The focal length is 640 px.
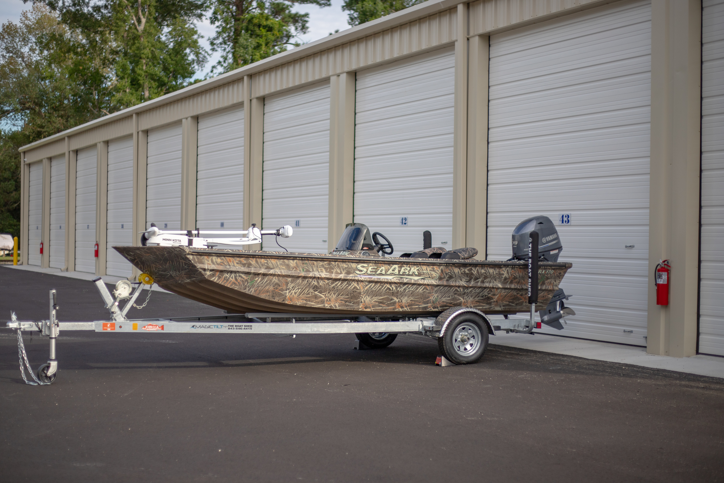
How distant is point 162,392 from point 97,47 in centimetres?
4039

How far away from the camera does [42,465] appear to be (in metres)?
3.93

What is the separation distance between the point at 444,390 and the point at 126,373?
3.37 meters

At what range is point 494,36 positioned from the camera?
11.4 metres

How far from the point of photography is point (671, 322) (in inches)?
331

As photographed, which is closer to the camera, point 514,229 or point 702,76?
point 702,76

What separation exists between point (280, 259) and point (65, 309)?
8235 mm

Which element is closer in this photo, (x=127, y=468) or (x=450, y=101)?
(x=127, y=468)

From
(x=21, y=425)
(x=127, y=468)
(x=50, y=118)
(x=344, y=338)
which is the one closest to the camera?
(x=127, y=468)

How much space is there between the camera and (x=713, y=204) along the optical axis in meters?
8.40

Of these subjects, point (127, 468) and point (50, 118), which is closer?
point (127, 468)

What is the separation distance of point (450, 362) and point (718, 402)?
2.75 metres

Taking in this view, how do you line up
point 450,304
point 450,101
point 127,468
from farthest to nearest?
point 450,101
point 450,304
point 127,468

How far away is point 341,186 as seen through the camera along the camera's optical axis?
14.1 metres

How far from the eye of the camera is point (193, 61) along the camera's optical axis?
39059mm

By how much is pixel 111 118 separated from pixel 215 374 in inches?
771

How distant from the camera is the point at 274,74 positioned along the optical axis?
16.3 meters

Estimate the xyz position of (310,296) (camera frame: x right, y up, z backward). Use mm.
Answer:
(-565, -604, -6970)

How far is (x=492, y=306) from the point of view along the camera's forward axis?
7927 millimetres

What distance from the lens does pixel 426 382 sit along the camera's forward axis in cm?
656

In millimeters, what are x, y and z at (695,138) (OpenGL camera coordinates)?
(4401, 1352, -8468)

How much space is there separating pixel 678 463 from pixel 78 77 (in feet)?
145

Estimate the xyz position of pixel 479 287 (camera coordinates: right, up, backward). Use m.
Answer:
(1.42, -0.55, -7.74)
